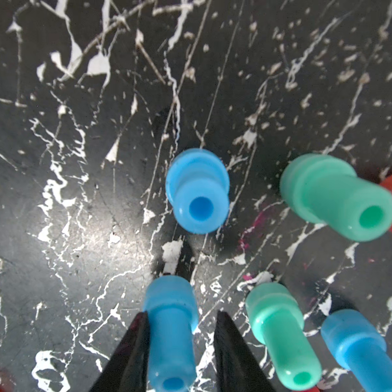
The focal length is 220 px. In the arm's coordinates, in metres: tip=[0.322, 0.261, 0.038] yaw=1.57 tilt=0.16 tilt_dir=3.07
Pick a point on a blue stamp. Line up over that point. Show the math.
Blue stamp: at (171, 326)
Spot straight below the gripper: (185, 323)
Offset right in the image ≈ -0.006 m
Offset up in the image ≈ 0.004 m
Image right, in the arm's axes = (cos(yaw), sin(yaw)) = (cos(1.57), sin(1.57)) = (0.001, 1.000)
Image up, in the arm's axes = (-sin(yaw), cos(yaw)) = (-1.000, 0.001)
Move = offset right · image right + offset up · image up = -0.006 · (0.001, 1.000) + 0.004 · (-1.000, 0.001) = (-0.004, -0.006) m
Target = tip + move = (0.322, 0.261) + (-0.004, -0.006) = (0.318, 0.255) m
Distance to move = √((-0.004)² + (-0.006)²) = 0.007 m
Lined up before the move (within 0.02 m)? 0.007 < 0.02, so yes
